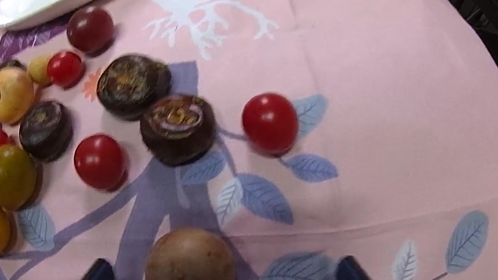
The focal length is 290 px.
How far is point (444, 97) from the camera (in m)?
0.154
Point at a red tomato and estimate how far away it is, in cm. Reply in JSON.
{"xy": [269, 115], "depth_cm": 14.1}
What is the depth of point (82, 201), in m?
0.160
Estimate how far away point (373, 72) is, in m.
0.168
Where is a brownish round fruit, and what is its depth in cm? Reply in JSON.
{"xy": [189, 270], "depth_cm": 11.2}
